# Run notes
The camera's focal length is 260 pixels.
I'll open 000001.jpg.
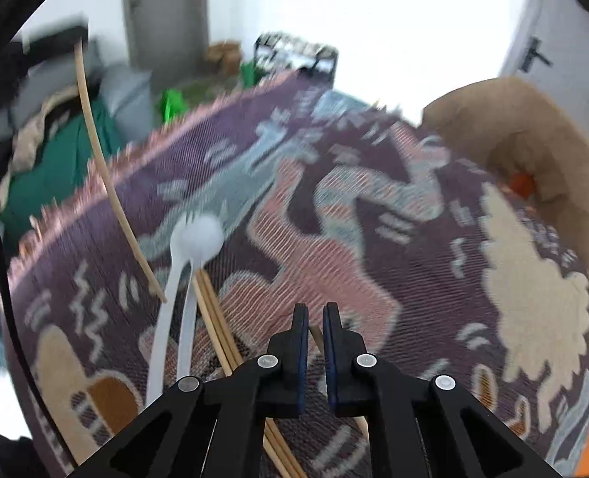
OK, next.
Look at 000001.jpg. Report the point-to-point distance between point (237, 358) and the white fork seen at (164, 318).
~0.059 metres.
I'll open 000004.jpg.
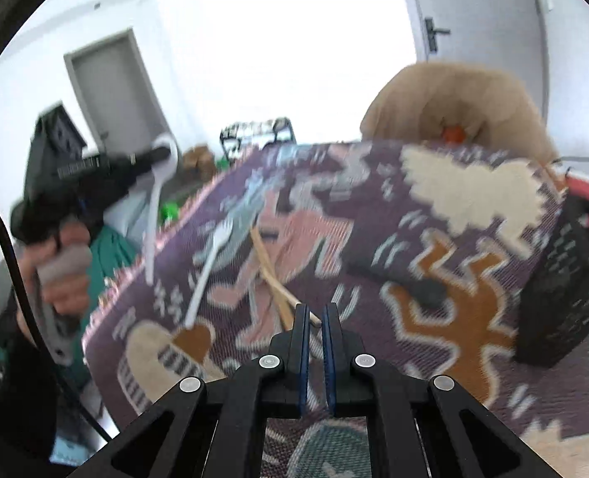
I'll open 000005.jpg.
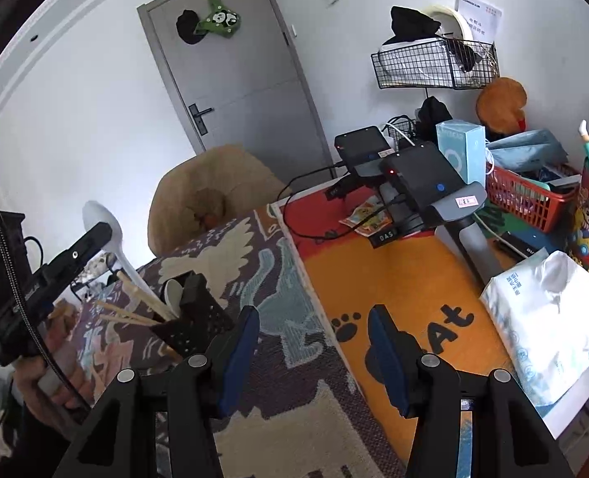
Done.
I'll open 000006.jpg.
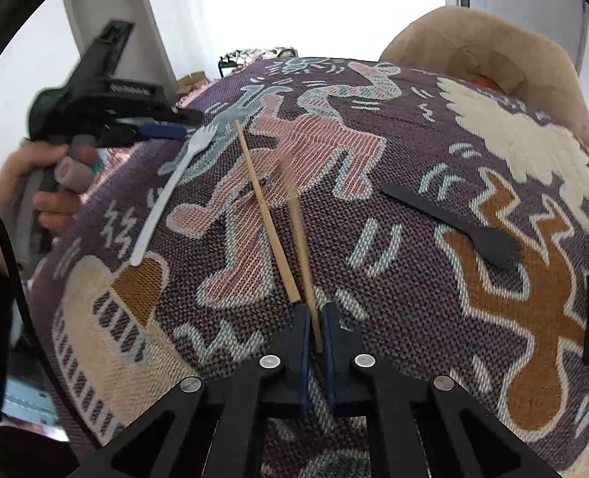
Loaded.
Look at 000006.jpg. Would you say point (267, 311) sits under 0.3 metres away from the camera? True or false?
True.
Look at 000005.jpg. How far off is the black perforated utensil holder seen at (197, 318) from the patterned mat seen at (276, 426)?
~0.133 metres.
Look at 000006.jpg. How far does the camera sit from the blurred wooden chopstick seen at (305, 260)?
~0.140 metres.
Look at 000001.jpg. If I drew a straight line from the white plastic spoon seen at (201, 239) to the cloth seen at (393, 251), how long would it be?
~0.154 metres.
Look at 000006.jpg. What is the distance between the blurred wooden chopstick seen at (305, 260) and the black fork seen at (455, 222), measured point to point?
~0.096 metres.
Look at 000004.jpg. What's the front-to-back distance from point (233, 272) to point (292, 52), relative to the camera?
~1.113 metres.
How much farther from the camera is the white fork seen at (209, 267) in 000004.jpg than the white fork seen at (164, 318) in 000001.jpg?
0.163 metres.
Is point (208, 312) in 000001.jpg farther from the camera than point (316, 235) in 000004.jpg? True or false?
False.
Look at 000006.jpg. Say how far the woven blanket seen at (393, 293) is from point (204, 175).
~0.173 metres.
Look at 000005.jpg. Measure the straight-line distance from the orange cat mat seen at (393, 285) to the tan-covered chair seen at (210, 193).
~0.619 metres.
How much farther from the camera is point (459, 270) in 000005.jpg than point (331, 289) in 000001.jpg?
0.096 metres.
